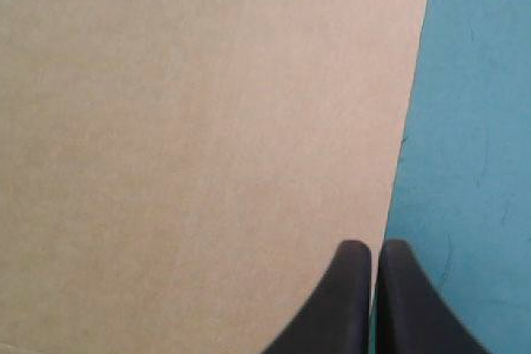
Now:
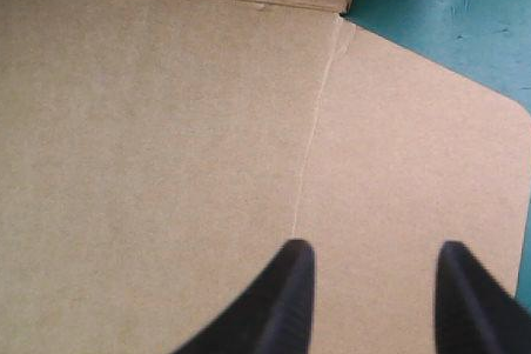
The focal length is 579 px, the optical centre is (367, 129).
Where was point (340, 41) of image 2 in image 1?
[233, 106]
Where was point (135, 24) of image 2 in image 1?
[42, 72]
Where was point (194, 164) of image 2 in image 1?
[89, 206]
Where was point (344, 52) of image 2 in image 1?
[237, 116]
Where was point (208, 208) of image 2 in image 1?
[100, 248]
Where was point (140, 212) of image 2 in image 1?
[33, 248]
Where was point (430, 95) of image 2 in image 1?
[308, 160]
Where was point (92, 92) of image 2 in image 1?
out of view
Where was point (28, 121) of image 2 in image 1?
out of view
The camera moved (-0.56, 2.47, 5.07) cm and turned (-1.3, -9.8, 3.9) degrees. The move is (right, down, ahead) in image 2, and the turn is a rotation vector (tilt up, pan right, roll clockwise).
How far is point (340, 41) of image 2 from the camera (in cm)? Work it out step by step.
Match in image 1: (233, 106)
Lens distortion: small
With the camera's turn undone = (233, 106) rotated by (1.3, 9.8, -3.9) degrees = (333, 99)
Parallax in y = 99 − 41 = 58 px
Pixels from centre = 99 − 129 = -30 px
Depth = (focal length × move down − pixels from centre × move ahead) / parallax = (579 × 2.47 − (-30) × 5.07) / 58 = (1430.13 − (-152.1)) / 58 = 1582.23 / 58 = 27.3 cm
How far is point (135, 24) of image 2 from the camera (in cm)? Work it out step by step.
Match in image 1: (42, 72)
Lens distortion: small
With the camera's turn undone = (42, 72) rotated by (1.3, 9.8, -3.9) degrees = (158, 81)
Parallax in y = 81 − 24 = 57 px
Pixels from centre = 81 − 129 = -48 px
Depth = (focal length × move down − pixels from centre × move ahead) / parallax = (579 × 2.47 − (-48) × 5.07) / 57 = (1430.13 − (-243.36)) / 57 = 1673.49 / 57 = 29.4 cm
